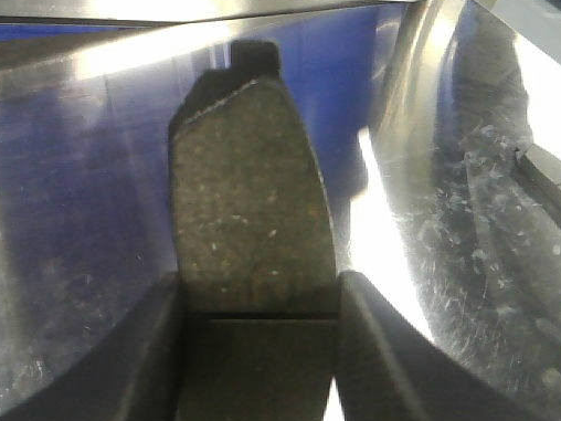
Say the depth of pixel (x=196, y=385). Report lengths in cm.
roughly 12.0 cm

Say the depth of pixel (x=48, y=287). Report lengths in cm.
roughly 33.4 cm

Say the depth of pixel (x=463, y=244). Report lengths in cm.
roughly 41.7 cm

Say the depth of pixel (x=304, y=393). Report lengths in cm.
roughly 12.1 cm

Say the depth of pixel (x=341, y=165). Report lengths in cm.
roughly 45.5 cm

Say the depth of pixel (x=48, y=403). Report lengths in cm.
roughly 7.1 cm

